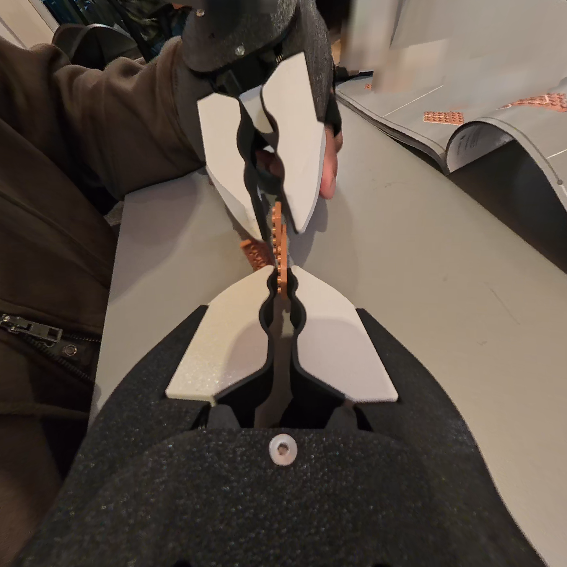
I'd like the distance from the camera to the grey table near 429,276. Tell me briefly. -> Maybe 16.7 centimeters.
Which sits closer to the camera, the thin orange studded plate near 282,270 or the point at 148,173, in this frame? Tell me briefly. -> Going with the thin orange studded plate near 282,270.
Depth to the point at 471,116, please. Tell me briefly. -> Depth: 20.8 centimeters.
